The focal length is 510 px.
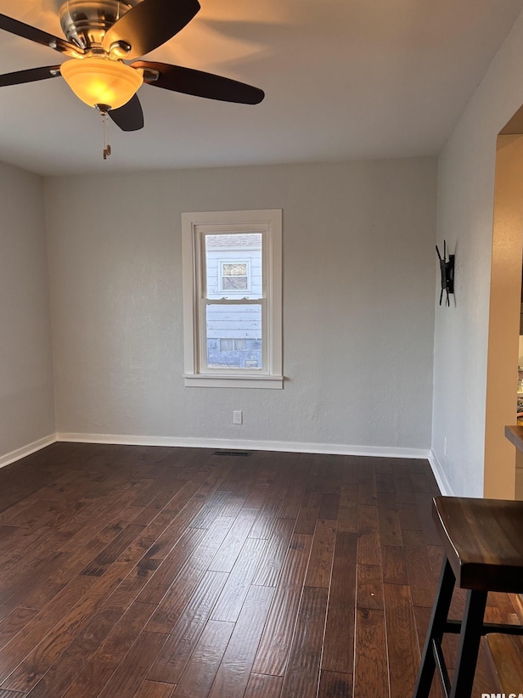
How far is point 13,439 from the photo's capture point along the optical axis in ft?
14.6

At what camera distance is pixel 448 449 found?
3538mm

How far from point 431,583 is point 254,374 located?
8.27 ft

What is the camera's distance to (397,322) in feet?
14.4

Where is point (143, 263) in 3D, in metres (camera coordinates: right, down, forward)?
(-1.10, -0.79, 4.74)

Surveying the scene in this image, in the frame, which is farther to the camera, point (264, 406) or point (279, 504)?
point (264, 406)

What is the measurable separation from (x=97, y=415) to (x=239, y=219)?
2.34 m

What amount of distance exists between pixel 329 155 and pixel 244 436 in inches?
101

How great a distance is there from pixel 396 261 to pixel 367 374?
1010 mm

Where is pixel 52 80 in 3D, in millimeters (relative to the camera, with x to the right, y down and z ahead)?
(-1079, -1385, 2620)

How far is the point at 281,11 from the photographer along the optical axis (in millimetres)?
1997

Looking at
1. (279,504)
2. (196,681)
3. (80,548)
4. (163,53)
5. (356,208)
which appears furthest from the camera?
(356,208)

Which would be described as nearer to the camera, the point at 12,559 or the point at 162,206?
the point at 12,559

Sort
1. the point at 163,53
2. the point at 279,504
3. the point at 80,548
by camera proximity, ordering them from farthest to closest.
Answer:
the point at 279,504 → the point at 80,548 → the point at 163,53

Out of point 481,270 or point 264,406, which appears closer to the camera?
point 481,270

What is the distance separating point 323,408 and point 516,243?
2513mm

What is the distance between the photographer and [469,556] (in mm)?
1135

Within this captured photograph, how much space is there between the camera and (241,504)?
3465mm

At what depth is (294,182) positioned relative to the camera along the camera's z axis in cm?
444

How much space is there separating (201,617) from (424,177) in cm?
366

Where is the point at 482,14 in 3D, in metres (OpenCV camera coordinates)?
(0.88, -1.33, 2.03)

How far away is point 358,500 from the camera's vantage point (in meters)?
3.55

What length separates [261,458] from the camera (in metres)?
4.48
